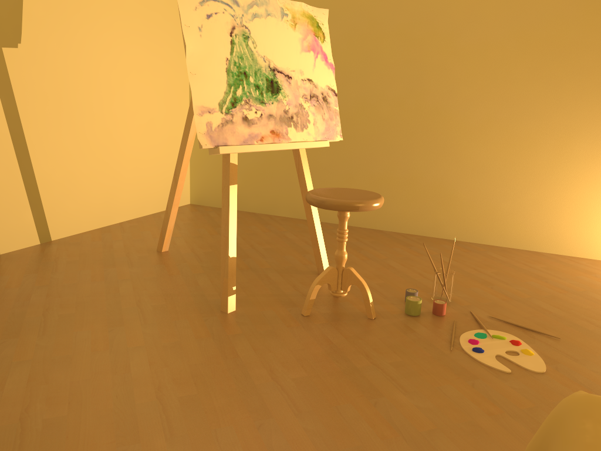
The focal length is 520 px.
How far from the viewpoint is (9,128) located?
9.78 feet

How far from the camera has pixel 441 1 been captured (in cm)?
354

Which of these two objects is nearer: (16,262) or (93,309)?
(93,309)

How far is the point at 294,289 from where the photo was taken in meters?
2.68

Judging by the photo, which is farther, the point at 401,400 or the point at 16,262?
the point at 16,262

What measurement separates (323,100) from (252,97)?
550 millimetres

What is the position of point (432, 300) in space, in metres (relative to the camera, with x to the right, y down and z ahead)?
(0.66, 0.38, 2.61)

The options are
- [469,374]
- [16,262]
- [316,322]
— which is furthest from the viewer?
[16,262]

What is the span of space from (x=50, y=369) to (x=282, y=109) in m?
1.52

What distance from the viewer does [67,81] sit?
3.31m

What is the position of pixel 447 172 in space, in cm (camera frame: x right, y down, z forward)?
(106, -38, 375)

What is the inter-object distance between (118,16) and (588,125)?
3.24 m

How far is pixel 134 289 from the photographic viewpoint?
258cm

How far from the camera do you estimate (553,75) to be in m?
3.36

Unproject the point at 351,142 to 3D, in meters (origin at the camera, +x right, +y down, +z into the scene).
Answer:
(0.39, -0.64, 3.99)

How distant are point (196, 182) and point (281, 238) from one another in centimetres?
135

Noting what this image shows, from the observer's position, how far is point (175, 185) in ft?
9.94

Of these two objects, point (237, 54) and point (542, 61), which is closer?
point (237, 54)

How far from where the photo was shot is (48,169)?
3.26 meters

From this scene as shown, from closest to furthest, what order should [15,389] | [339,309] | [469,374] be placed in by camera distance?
[15,389] < [469,374] < [339,309]

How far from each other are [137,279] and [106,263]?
1.14 feet

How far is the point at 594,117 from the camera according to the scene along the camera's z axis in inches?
130

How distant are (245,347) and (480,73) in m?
2.57
